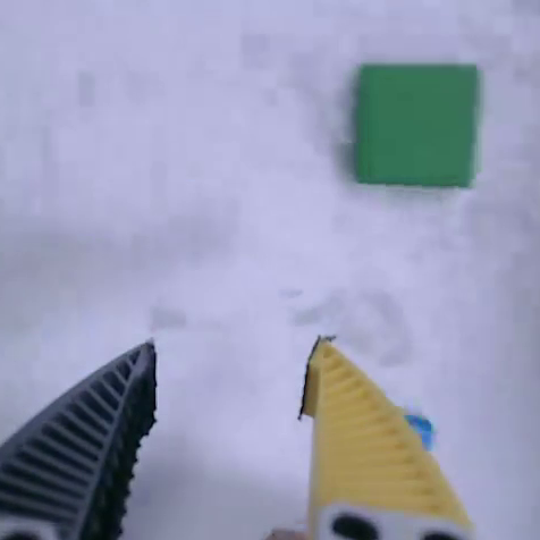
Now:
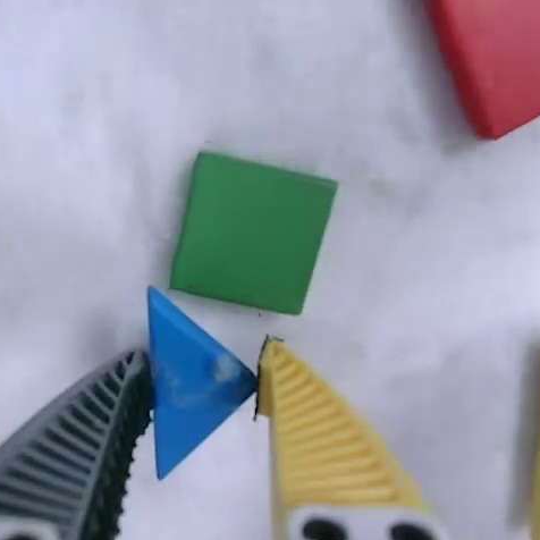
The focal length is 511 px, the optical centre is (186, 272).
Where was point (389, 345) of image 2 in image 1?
out of view
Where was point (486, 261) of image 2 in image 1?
out of view
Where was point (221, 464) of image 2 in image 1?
[419, 331]
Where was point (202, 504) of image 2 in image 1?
[404, 370]
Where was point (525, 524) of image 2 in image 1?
out of view
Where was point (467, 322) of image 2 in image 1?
out of view
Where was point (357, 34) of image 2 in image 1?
out of view
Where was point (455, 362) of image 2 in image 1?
out of view
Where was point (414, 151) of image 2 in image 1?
out of view
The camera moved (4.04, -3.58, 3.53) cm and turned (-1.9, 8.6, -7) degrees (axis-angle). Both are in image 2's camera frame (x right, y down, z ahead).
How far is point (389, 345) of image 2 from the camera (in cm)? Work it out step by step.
In image 1: out of view, so can't triangulate
Estimated depth: about 14.7 cm
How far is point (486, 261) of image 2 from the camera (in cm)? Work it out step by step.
In image 1: out of view, so can't triangulate
Estimated depth: about 14.2 cm
